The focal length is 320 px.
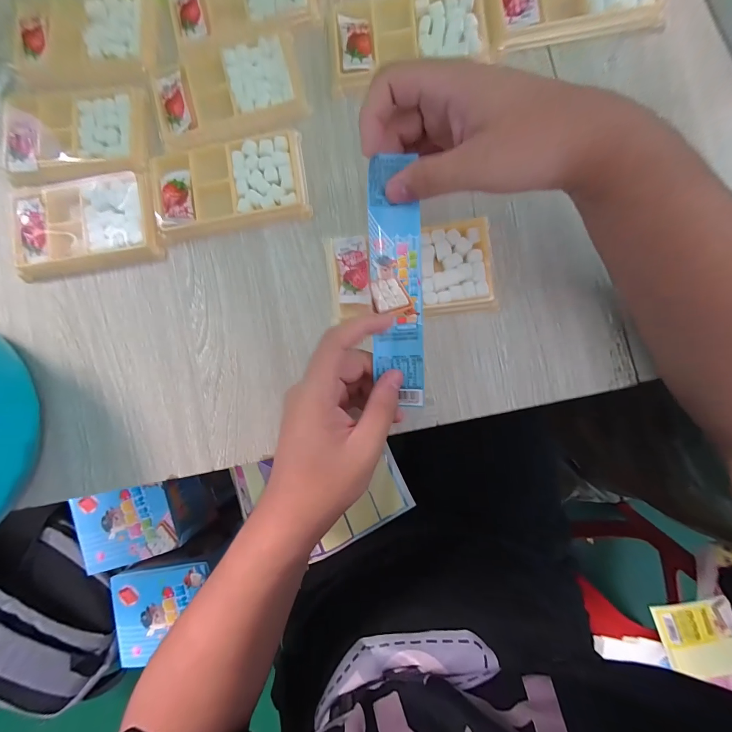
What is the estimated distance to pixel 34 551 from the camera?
65.3 centimetres

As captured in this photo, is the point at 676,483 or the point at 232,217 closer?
the point at 232,217

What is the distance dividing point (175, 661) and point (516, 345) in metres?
0.352

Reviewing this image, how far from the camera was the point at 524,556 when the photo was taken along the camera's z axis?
383 millimetres

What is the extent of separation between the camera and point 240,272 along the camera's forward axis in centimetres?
29.4

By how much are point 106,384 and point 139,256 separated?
121 millimetres

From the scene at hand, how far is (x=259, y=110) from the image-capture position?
28.7 centimetres

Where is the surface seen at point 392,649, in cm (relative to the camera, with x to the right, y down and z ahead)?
(2.3, 24.8, 28.3)

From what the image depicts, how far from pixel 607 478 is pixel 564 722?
2.431ft

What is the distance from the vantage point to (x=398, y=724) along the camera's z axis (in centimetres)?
22.3

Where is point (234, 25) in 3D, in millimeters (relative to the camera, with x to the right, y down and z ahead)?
(-119, -308, 294)

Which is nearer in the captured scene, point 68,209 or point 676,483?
point 68,209

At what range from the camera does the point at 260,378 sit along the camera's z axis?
0.288 m

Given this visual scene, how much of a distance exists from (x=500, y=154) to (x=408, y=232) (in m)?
0.067

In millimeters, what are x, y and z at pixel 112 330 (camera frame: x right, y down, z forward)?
(-235, -33, 301)

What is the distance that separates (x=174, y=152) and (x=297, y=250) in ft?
0.472

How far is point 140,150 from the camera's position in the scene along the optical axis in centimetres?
29.8

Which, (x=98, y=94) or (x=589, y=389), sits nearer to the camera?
(x=589, y=389)

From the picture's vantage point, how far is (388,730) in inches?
8.67

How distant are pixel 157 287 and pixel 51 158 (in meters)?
0.154

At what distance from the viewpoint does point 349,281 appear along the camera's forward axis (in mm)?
271
